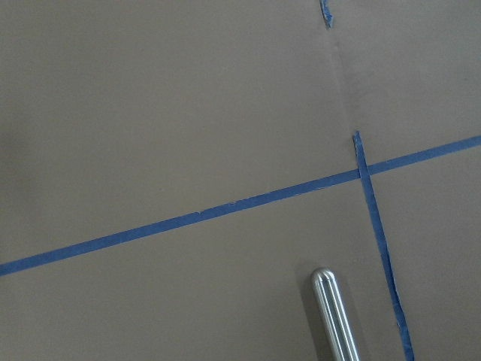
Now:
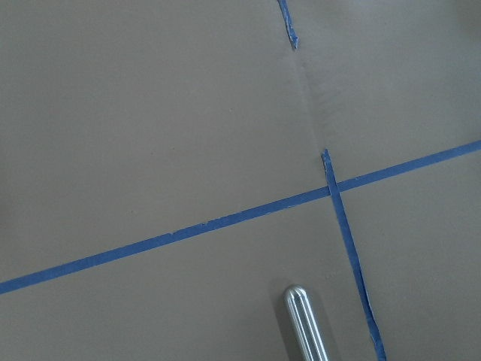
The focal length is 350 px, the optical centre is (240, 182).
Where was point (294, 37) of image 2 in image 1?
[329, 15]
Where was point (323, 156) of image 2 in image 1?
[354, 138]
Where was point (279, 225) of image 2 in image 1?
[308, 207]
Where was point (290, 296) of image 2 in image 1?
[318, 279]
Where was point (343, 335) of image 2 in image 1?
[369, 320]
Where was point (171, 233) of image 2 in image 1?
[199, 212]
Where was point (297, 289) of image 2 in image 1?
[325, 272]
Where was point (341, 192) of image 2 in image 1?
[371, 176]
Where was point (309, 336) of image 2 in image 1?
[336, 320]
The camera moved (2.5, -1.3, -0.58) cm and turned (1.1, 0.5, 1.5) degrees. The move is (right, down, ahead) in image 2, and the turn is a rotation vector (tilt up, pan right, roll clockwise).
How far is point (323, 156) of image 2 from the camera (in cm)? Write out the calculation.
Same point in image 1: (354, 138)
Lens distortion: small
With the camera's turn undone = (354, 138) rotated by (-1.1, -0.5, -1.5) degrees = (349, 142)
Shift in x = 349 - 323 = 26 px
Pixels from centre = 349 - 240 = 109 px
Depth = (focal length * move right - pixels from centre * move ahead) / shift = (350 * 2.5 - 109 * (-0.58)) / 26 = (875 - (-63.22)) / 26 = 938.22 / 26 = 36.1 cm
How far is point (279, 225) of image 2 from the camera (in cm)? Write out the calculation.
Same point in image 1: (308, 207)
Lens distortion: small
With the camera's turn undone = (308, 207) rotated by (-1.1, -0.5, -1.5) degrees = (306, 212)
Shift in x = 306 - 279 = 27 px
Pixels from centre = 306 - 240 = 66 px
Depth = (focal length * move right - pixels from centre * move ahead) / shift = (350 * 2.5 - 66 * (-0.58)) / 27 = (875 - (-38.28)) / 27 = 913.28 / 27 = 33.8 cm
